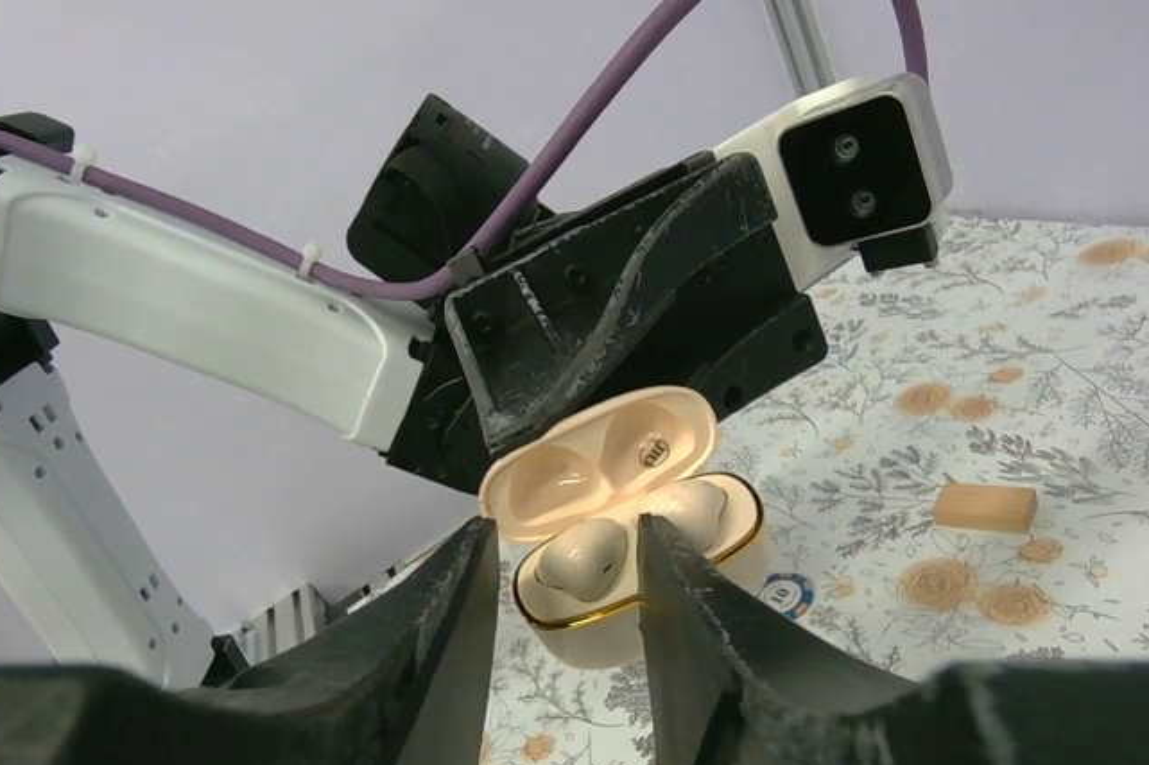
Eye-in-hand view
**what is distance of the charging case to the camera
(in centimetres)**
16.3

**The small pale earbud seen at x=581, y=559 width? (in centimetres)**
1.5

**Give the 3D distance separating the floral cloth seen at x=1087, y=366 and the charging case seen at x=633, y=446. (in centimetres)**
48.1

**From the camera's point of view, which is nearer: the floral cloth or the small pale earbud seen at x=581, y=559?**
small pale earbud

